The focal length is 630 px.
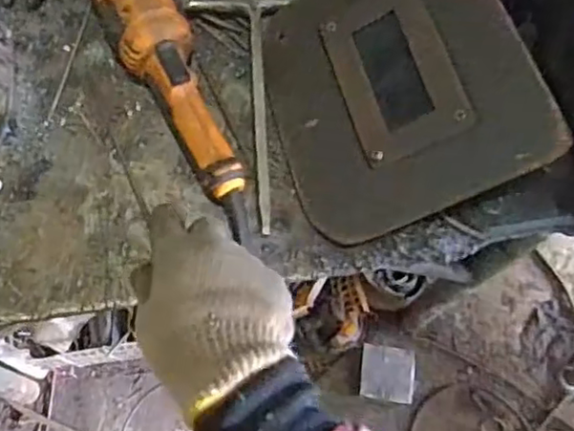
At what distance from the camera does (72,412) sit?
122.6 cm

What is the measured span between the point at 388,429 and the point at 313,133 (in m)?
0.934

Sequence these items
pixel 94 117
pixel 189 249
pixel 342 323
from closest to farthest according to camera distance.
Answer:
pixel 189 249
pixel 94 117
pixel 342 323

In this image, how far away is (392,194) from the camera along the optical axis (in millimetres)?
463

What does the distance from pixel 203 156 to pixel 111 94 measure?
0.118 m

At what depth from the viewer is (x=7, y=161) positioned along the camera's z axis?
19.39 inches

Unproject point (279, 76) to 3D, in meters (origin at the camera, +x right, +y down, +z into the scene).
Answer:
(-0.007, -0.115, 0.516)

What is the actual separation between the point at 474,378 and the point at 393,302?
244 millimetres

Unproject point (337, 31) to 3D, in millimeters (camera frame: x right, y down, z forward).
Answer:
(39, -148, 499)

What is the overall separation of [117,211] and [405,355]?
0.857m

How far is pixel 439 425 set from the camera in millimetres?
1276

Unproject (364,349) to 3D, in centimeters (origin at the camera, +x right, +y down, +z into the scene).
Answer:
(14.3, 25.4, 123.9)

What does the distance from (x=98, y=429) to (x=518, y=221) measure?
1008mm

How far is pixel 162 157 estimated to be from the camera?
504mm

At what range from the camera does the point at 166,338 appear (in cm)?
37.6

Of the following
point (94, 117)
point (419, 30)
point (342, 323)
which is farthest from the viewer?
point (342, 323)

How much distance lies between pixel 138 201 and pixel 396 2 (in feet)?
0.826

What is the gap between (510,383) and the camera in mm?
1313

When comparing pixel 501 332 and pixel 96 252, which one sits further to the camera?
pixel 501 332

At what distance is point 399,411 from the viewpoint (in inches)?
50.70

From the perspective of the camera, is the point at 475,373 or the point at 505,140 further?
the point at 475,373

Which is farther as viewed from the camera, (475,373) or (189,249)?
(475,373)

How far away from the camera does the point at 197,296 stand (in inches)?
14.94
